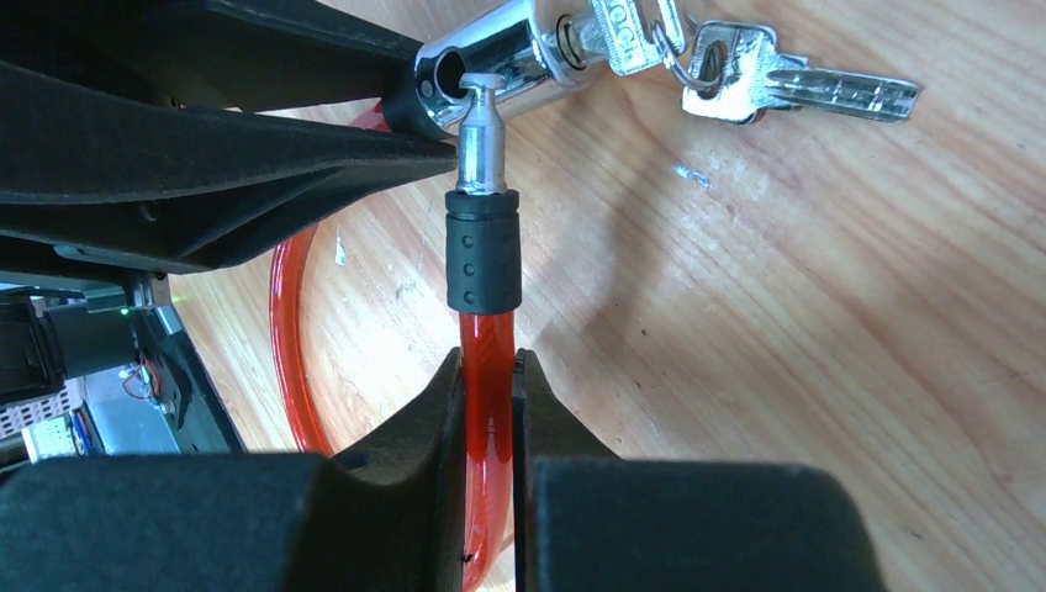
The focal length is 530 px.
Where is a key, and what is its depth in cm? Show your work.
Pixel: (767, 79)
Opposite edges: (691, 63), (913, 105)
Size in the image = √((913 - 691)² + (105 - 63)²) = 226 px
True size ≈ 4.0 cm
Depth = focal length × true size / size in the image = 530 × 4.0 / 226 = 9.4 cm
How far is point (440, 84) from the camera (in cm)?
12.6
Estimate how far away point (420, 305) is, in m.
0.199
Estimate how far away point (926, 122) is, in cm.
9.0
